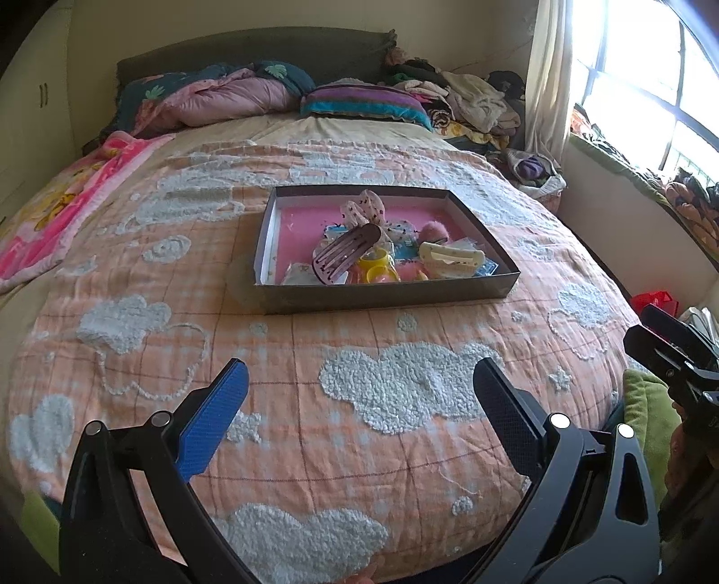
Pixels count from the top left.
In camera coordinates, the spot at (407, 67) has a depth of 142.8cm.
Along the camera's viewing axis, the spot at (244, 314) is 26.0cm out.
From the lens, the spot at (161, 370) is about 19.7cm away.
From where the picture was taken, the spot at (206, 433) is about 6.9cm away.
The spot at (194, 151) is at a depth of 64.3cm.
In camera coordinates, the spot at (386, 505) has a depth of 15.7cm.
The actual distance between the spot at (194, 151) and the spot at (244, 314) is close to 68.4cm.
